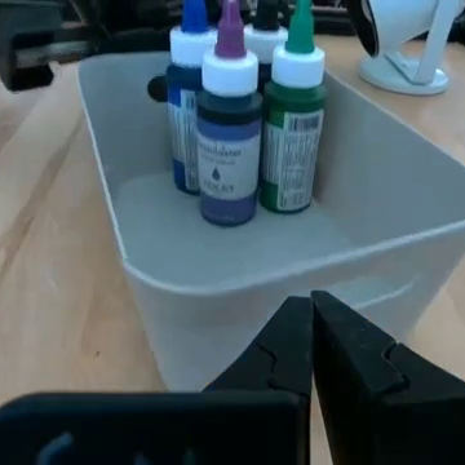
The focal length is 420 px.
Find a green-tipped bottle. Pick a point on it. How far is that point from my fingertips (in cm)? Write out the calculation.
Where the fingertips would meet: pixel (309, 306), depth: about 10.9 cm
Green-tipped bottle: pixel (295, 89), depth: about 22.2 cm
Ahead = object depth - fingertip depth = 22.2 - 10.9 = 11.3 cm
Right of the fingertips: about 0.3 cm
Down from the fingertips: about -9.5 cm
Total distance = sqrt(ahead^2 + right^2 + down^2) = sqrt(11.3^2 + 0.3^2 + (-9.5)^2) = 14.8 cm
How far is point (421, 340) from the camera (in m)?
0.202
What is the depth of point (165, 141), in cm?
28.6
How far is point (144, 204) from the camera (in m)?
0.266
